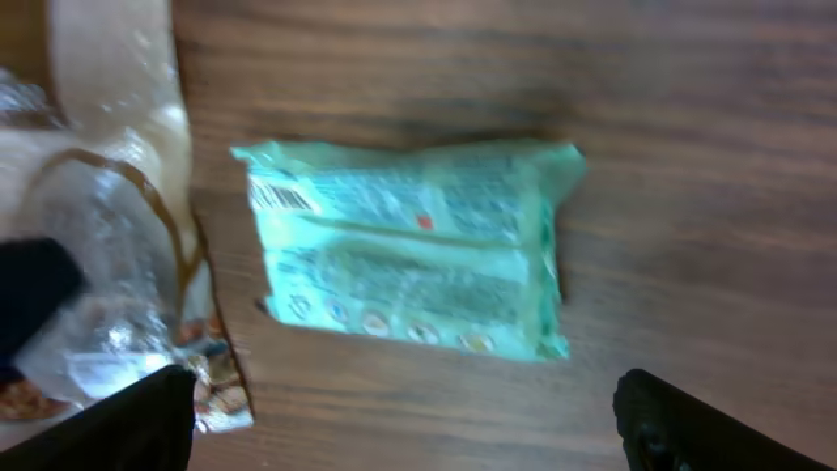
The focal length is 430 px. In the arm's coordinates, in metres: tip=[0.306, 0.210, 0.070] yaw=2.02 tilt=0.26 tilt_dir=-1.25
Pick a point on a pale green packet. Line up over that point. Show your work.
Pale green packet: pixel (408, 234)
Going straight down, the gripper lands at: (454, 284)
Offset right in the picture ≈ -0.016 m
Offset up in the picture ≈ 0.015 m
Picture right, in the arm's axes = (cos(yaw), sin(yaw)) = (cos(2.02), sin(2.02)) = (-0.434, 0.901)
Picture up, in the arm's axes = (-sin(yaw), cos(yaw)) = (-0.901, -0.434)
Move = offset right × picture right + offset up × picture up = -0.016 × (-0.434, 0.901) + 0.015 × (-0.901, -0.434) = (-0.007, -0.021) m
New position = tip + move = (0.306, 0.210) + (-0.007, -0.021) = (0.299, 0.189) m
Distance to move = √((-0.007)² + (-0.021)²) = 0.022 m
Already lined up (within 0.02 m)? 0.022 ≥ 0.02, so no
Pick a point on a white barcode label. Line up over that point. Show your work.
White barcode label: pixel (102, 372)
Going straight down, the gripper lands at: (454, 284)
Offset right in the picture ≈ -0.170 m
Offset up in the picture ≈ -0.074 m
Picture right, in the arm's axes = (cos(yaw), sin(yaw)) = (cos(2.02), sin(2.02)) = (-0.434, 0.901)
Picture up, in the arm's axes = (-sin(yaw), cos(yaw)) = (-0.901, -0.434)
Move = offset right × picture right + offset up × picture up = -0.170 × (-0.434, 0.901) + (-0.074) × (-0.901, -0.434) = (0.140, -0.121) m
New position = tip + move = (0.306, 0.210) + (0.140, -0.121) = (0.446, 0.089) m
Distance to move = √(0.140² + (-0.121)²) = 0.185 m
Already lined up (within 0.02 m)? 0.185 ≥ 0.02, so no
